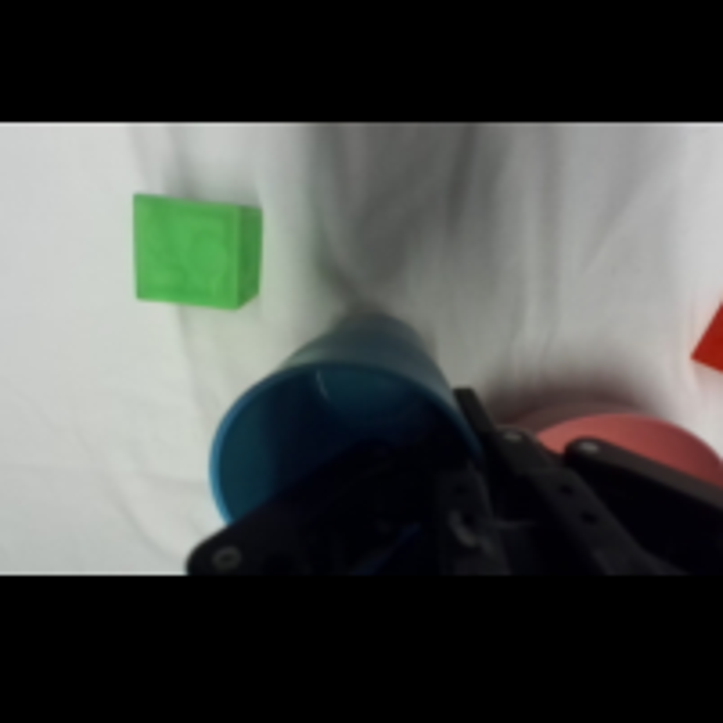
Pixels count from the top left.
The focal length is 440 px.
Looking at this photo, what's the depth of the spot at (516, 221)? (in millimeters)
275 mm
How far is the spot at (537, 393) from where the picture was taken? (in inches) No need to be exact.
12 in
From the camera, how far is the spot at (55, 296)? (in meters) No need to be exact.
0.30 m
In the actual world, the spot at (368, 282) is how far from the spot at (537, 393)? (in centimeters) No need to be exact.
14 cm
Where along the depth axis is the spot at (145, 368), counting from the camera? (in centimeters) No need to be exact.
31 cm
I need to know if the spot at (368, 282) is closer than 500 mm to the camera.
yes
